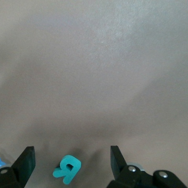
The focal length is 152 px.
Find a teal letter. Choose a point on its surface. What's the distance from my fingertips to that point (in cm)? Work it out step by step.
Where the fingertips would meet: at (72, 149), depth: about 16.4 cm
Teal letter: at (66, 168), depth: about 19.5 cm
Forward = object depth - fingertip depth = 19.5 - 16.4 = 3.1 cm
Right of the fingertips: about -1.0 cm
Down from the fingertips: about 3.7 cm
Total distance = sqrt(forward^2 + right^2 + down^2) = sqrt(3.1^2 + (-1.0)^2 + 3.7^2) = 4.9 cm
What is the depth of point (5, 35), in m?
0.20
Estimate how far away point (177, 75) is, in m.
0.19
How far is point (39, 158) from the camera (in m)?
0.21
